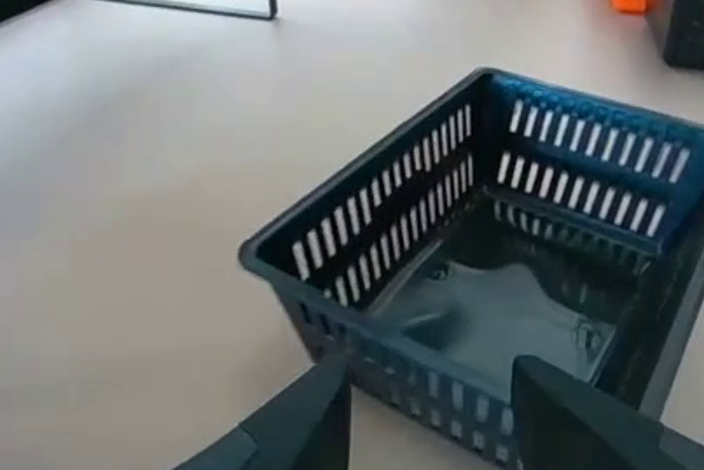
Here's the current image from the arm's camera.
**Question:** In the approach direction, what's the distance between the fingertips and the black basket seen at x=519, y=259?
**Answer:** 136 millimeters

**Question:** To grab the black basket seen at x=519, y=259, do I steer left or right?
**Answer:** right

